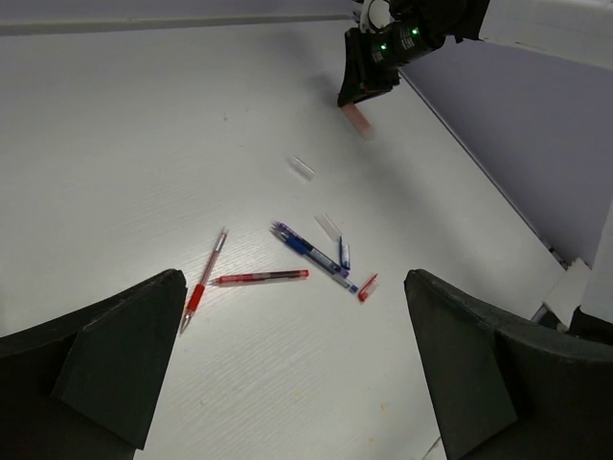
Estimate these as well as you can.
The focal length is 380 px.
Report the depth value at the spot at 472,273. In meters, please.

0.601 m.

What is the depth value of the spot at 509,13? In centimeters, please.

41.0 cm.

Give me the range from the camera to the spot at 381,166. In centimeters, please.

63.5 cm.

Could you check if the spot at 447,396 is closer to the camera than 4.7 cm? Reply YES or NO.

NO.

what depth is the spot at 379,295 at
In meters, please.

0.506 m.

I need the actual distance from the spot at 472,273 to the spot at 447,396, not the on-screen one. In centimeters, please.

54.2 cm.

